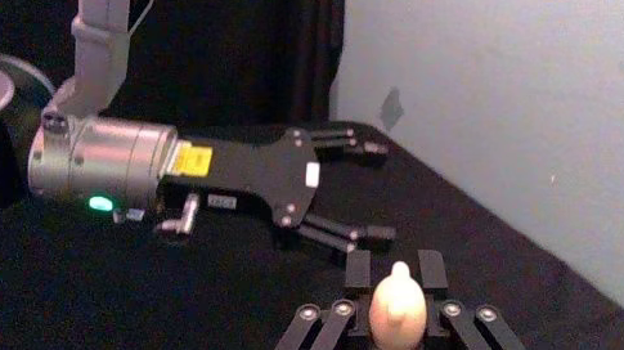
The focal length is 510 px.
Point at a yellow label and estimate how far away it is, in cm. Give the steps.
Position in the image: (194, 160)
Opposite edges: (175, 157), (209, 164)
Span in the image = √((209 - 175)² + (164 - 157)²) = 35 px
True span ≈ 2.2 cm
Depth = focal length · true span / span in the image = 510 · 2.2 / 35 = 32.1 cm
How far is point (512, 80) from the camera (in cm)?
57.0
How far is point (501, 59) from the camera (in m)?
0.58
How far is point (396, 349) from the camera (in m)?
0.13
